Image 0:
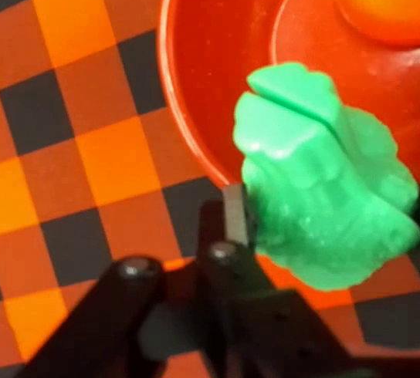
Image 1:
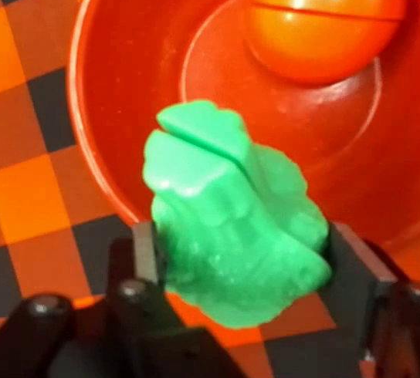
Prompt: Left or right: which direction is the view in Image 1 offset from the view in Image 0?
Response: right

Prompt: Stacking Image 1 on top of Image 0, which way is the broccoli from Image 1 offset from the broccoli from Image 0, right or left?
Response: left

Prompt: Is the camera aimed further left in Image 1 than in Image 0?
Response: no

